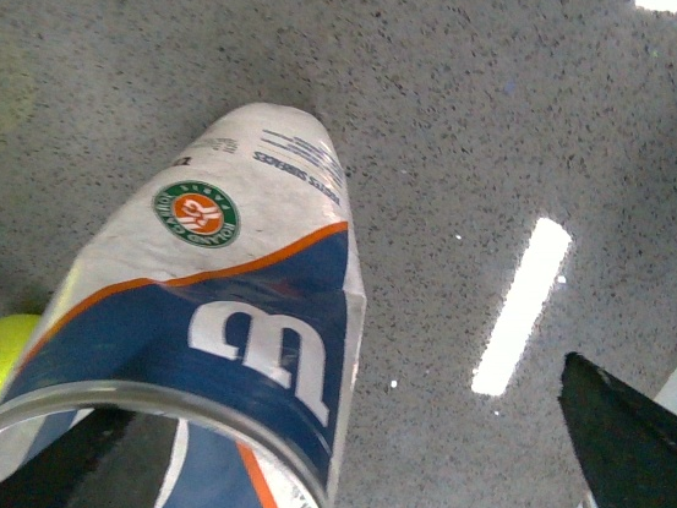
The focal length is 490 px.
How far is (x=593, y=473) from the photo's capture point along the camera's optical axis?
0.09 metres

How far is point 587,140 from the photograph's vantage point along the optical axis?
264 millimetres

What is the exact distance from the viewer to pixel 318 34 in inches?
9.57

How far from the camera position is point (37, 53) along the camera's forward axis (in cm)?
25.2

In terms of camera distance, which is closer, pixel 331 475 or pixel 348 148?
pixel 331 475

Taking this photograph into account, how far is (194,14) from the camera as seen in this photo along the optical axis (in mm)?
240

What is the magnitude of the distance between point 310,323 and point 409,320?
0.713ft

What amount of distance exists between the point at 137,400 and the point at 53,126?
24.8 centimetres

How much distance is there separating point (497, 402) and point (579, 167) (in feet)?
0.57

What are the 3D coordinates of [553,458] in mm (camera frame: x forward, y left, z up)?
(378, -168, -159)

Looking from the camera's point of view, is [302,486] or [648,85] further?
[648,85]

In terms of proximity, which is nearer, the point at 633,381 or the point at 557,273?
the point at 557,273

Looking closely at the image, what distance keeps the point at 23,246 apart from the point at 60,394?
27.6 cm

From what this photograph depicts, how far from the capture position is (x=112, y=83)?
25.8 centimetres

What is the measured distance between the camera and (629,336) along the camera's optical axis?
0.32 m

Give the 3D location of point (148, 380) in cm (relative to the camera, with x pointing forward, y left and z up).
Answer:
(8.4, 3.3, -2.2)

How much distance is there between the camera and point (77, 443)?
0.229 ft

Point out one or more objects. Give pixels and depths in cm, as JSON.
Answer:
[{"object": "can", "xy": [219, 376], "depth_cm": 8.5}]
